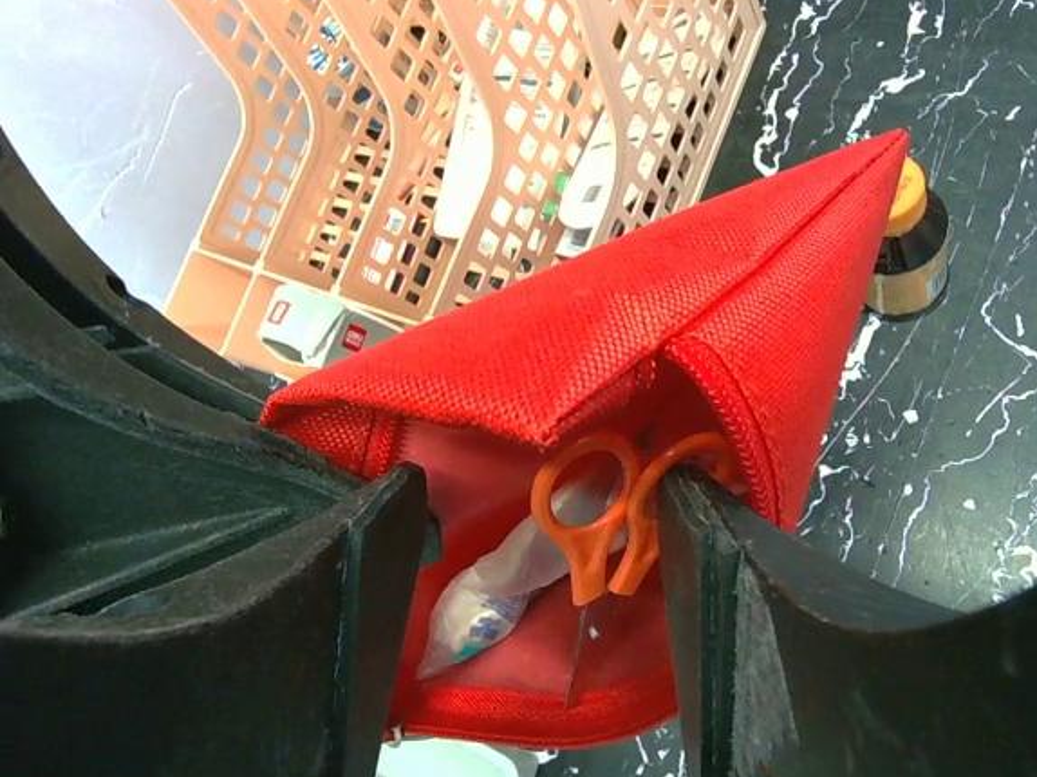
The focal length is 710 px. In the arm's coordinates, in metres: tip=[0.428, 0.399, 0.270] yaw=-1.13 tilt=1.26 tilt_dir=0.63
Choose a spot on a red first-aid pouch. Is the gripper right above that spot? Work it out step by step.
Red first-aid pouch: pixel (709, 320)
Going straight down, the gripper lands at: (540, 475)
Error right in the image ≈ 0.045 m
Error up in the image ≈ 0.018 m
Image right, in the arm's axes = (cos(yaw), sin(yaw)) = (cos(-1.13), sin(-1.13)) = (0.427, -0.904)
Image up, in the arm's axes = (-sin(yaw), cos(yaw)) = (0.904, 0.427)
Move = error right × image right + error up × image up = 0.045 × (0.427, -0.904) + 0.018 × (0.904, 0.427) = (0.035, -0.033) m
Target = tip + move = (0.428, 0.399) + (0.035, -0.033) = (0.463, 0.366) m
Length of the move = √(0.035² + (-0.033)²) = 0.048 m
Lined up (within 0.02 m)? 0.048 ≥ 0.02, so no
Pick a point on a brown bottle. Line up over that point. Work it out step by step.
Brown bottle: pixel (909, 280)
Going straight down, the gripper lands at: (540, 475)
Error right in the image ≈ 0.074 m
Error up in the image ≈ 0.118 m
Image right, in the arm's axes = (cos(yaw), sin(yaw)) = (cos(-1.13), sin(-1.13)) = (0.427, -0.904)
Image up, in the arm's axes = (-sin(yaw), cos(yaw)) = (0.904, 0.427)
Move = error right × image right + error up × image up = 0.074 × (0.427, -0.904) + 0.118 × (0.904, 0.427) = (0.138, -0.017) m
Target = tip + move = (0.428, 0.399) + (0.138, -0.017) = (0.566, 0.382) m
Length of the move = √(0.138² + (-0.017)²) = 0.139 m
Lined up before moving (within 0.02 m)? 0.139 ≥ 0.02, so no
